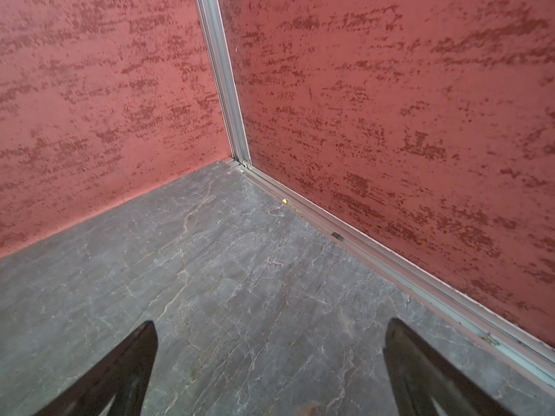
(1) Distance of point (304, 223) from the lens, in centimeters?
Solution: Its depth is about 33.7 cm.
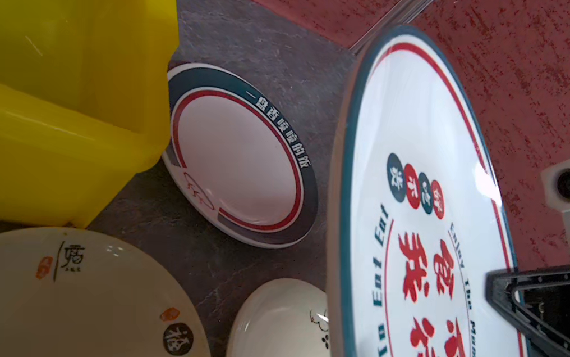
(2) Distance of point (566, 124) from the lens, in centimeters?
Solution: Its depth is about 61.2 cm.
